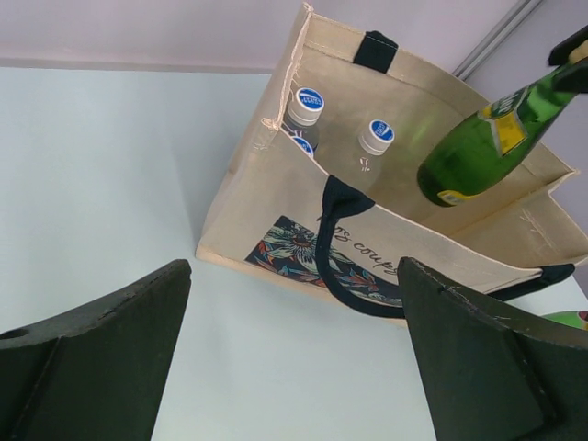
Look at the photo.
Query: Pick whichever of the cap located at (377, 137) and the canvas bag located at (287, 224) is closer to the fingertips.
Result: canvas bag
Query: Lateral shift needed to align the end effector with the green-capped bottle located at (492, 141), in cm? Digits only. Positive means right.
Result: +17.4
Query: Forward distance along the gripper's pointing direction, fingertips to the green-capped bottle located at (492, 141), in cm? Digits only.
Result: 17.2
